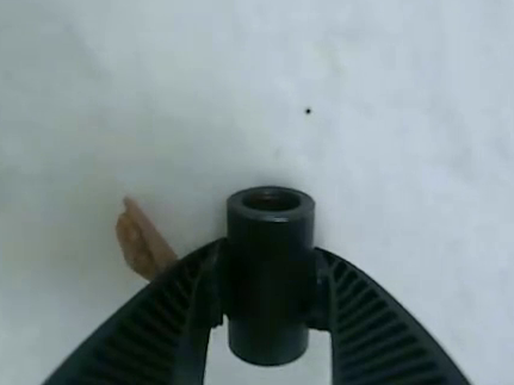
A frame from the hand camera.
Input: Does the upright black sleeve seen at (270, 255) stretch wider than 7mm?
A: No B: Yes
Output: B
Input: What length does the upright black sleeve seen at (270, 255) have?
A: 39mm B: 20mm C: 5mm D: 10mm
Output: A
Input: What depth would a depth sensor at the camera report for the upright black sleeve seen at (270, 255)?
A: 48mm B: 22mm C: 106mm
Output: C
